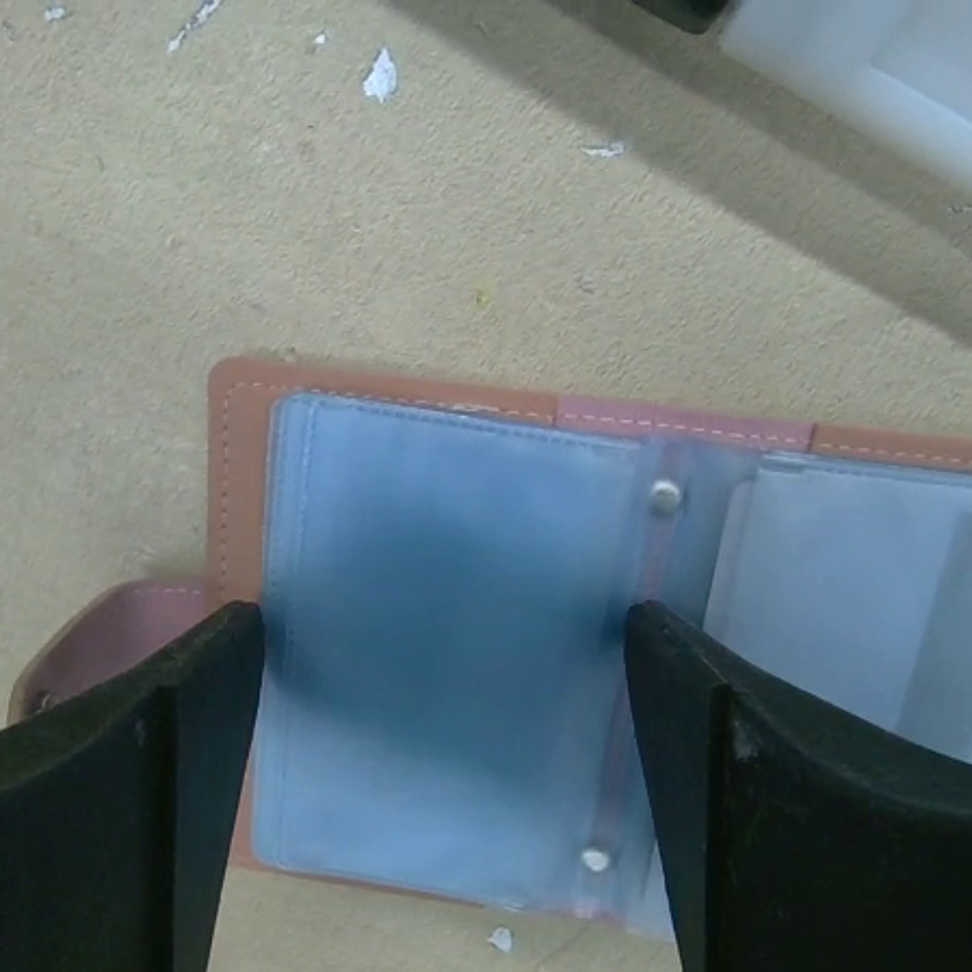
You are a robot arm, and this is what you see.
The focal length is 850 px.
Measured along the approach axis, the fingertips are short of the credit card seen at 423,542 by 11 mm.
